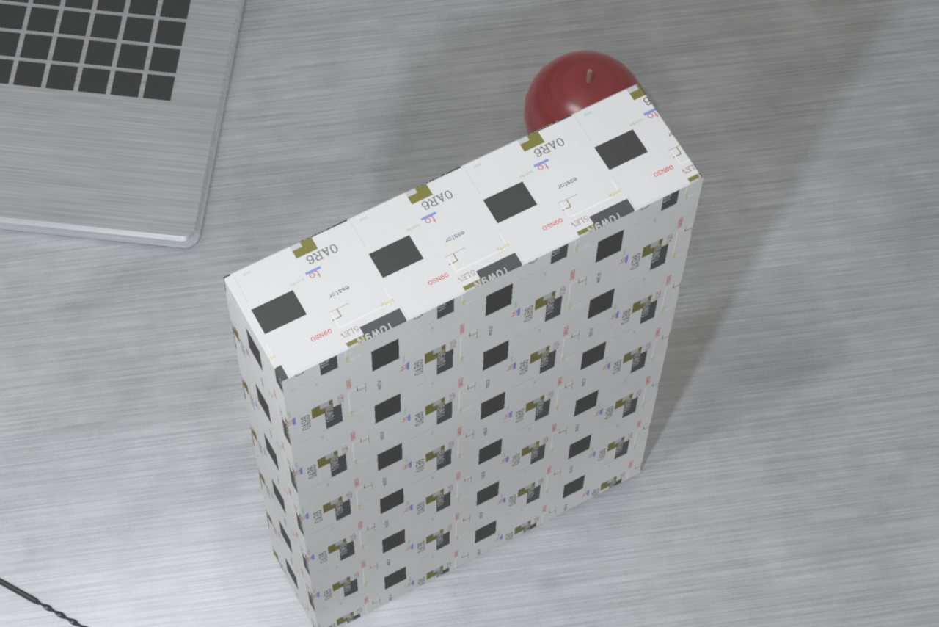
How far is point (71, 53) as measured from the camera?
129.0 centimetres

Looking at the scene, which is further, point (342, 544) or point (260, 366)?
point (342, 544)

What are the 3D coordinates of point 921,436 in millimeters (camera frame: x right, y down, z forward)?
(246, 67, 1202)

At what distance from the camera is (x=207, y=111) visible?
1275 millimetres

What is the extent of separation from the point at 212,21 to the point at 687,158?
0.472 meters

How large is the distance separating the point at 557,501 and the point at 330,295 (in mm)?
314

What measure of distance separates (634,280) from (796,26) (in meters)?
0.412

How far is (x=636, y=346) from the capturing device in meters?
1.029

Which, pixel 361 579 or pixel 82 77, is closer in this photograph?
pixel 361 579

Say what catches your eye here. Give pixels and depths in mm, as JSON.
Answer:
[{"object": "box", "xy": [463, 354], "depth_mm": 934}]

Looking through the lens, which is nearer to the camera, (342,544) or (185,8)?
(342,544)

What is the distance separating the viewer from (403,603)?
3.791ft

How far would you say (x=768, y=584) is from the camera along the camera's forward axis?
45.78 inches

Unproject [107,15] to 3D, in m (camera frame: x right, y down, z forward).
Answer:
(-0.213, -0.176, 1.302)

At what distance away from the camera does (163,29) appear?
1299 mm

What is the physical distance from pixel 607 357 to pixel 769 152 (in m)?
0.304

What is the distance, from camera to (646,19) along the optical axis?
4.338 feet

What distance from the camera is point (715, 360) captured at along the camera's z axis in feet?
4.006
